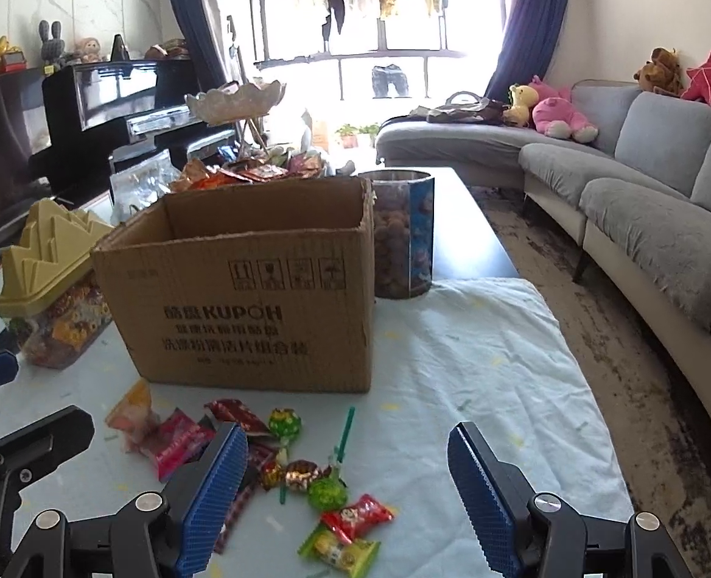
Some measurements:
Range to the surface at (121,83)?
about 5.2 feet
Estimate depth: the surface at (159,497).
about 0.2 feet
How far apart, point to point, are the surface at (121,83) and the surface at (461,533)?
about 7.8 feet
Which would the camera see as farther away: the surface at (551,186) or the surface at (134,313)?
the surface at (551,186)
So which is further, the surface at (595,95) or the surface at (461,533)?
the surface at (595,95)
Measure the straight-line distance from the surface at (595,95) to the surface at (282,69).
about 10.5 feet
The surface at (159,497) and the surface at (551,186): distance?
about 5.1 feet
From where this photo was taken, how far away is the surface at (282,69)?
about 11.9 feet
